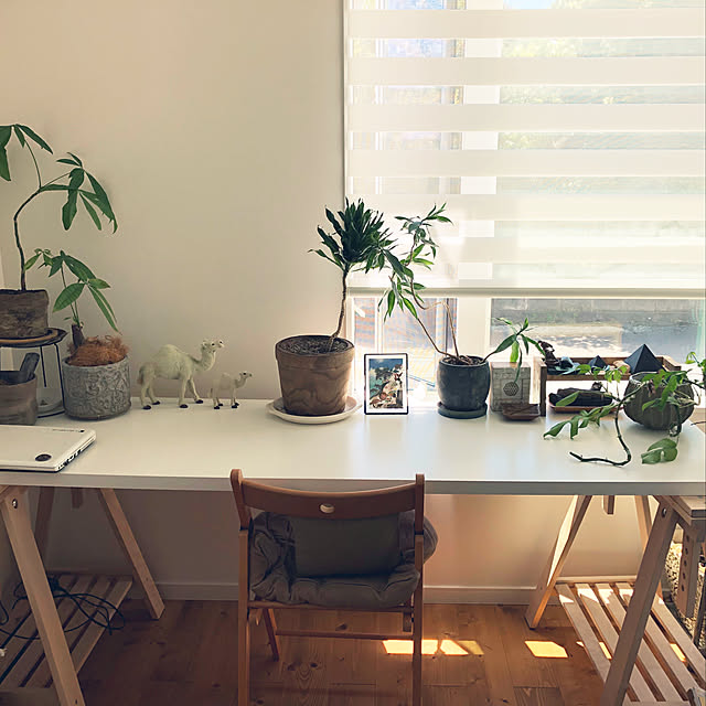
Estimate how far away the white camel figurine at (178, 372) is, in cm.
196.8
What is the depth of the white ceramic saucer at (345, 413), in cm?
189.6
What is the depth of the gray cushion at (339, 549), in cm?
155.6
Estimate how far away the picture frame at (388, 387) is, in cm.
197.8
